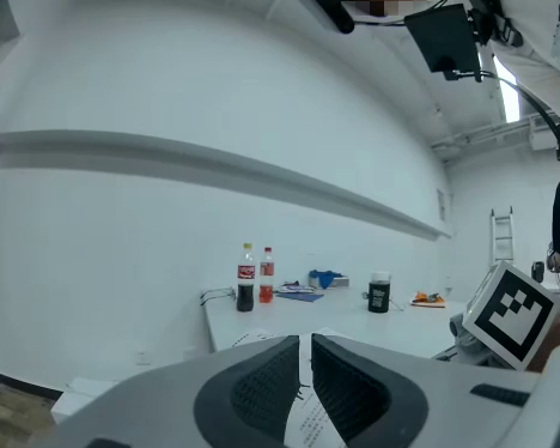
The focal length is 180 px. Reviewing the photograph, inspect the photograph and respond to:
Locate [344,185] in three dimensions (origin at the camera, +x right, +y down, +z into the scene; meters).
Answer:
(0.513, -0.325, 1.407)

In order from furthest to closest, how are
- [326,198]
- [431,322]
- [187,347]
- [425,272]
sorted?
[425,272] → [326,198] → [187,347] → [431,322]

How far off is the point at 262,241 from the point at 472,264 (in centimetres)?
395.0

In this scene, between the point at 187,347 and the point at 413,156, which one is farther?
the point at 413,156

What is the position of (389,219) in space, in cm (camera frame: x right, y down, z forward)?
(126.7, -7.3, 188.2)

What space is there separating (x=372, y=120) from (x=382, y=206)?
101.6cm

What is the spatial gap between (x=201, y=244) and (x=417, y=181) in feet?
8.831

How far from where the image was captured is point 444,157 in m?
2.758

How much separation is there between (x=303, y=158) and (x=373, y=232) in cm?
108.2

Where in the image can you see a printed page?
[315,435]

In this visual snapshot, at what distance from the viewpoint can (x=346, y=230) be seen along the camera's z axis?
1.541 m

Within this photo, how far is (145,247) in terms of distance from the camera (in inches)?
35.02

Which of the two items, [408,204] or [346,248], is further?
[408,204]

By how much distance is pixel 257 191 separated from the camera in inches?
48.42

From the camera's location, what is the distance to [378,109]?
1888mm

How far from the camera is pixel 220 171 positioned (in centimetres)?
113.7

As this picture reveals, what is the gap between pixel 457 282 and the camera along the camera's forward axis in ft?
8.135

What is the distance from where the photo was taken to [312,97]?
4.623 feet
